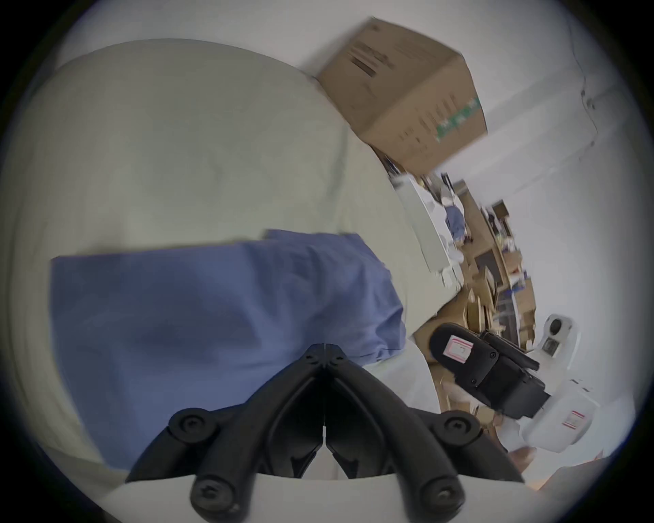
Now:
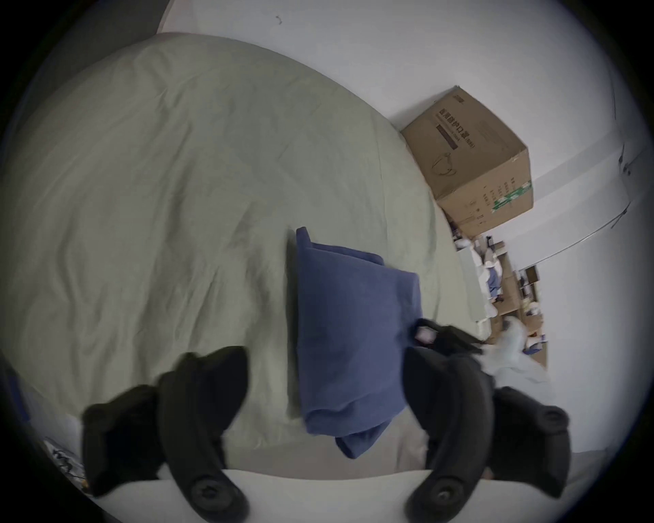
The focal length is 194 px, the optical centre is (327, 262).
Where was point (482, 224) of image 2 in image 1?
[428, 157]
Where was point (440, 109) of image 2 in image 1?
[355, 43]
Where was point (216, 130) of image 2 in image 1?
out of view
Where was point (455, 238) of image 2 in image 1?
[390, 175]
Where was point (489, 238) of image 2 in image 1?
[445, 176]
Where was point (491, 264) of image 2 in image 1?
[449, 201]
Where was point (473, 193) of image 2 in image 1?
[406, 119]
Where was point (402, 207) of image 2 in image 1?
[276, 142]
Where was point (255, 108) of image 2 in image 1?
out of view
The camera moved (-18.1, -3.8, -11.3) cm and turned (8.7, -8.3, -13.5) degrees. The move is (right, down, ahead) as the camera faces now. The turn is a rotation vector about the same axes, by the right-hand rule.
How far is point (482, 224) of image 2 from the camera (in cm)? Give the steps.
In image 1: (428, 157)
Lens distortion: too large to triangulate
Depth ≈ 84.2 cm
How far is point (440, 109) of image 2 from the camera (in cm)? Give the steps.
In image 1: (355, 43)
Lens distortion: too large to triangulate
Depth ≈ 72.2 cm
